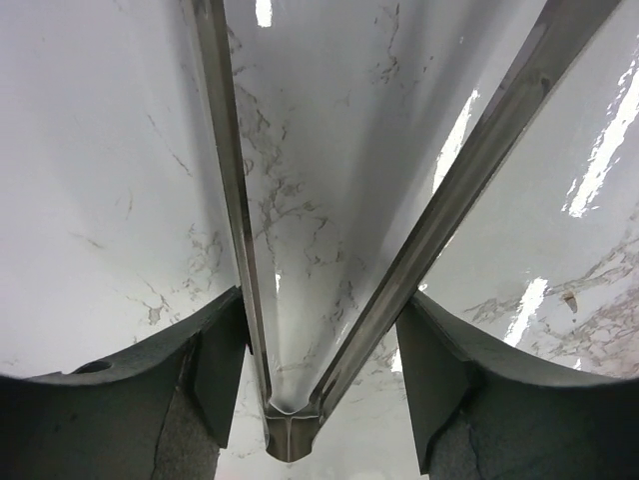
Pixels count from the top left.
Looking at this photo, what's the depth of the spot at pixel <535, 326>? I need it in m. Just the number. 0.163
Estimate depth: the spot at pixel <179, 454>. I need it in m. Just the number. 0.079
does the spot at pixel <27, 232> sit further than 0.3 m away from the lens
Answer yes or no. No
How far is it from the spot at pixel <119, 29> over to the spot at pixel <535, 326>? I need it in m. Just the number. 0.179
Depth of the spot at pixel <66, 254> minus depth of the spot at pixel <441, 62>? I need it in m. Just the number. 0.042
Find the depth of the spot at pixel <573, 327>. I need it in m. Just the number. 0.163
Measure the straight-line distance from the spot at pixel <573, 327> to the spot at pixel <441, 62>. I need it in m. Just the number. 0.126
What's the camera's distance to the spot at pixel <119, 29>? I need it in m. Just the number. 0.099
